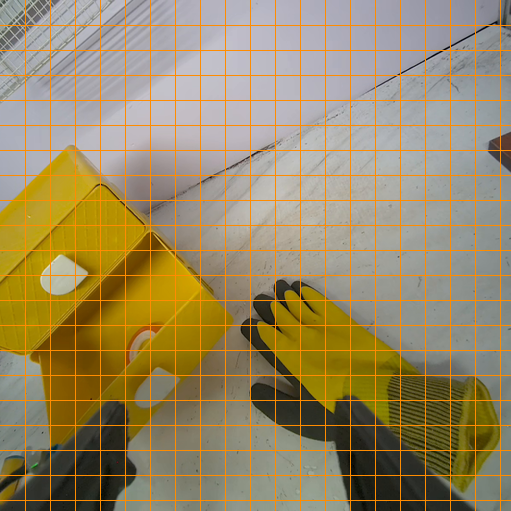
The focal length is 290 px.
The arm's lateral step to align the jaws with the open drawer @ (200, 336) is 2.8 centimeters left.
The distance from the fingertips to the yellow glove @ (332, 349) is 22.3 centimeters.
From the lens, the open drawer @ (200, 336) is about 27.8 centimeters away.
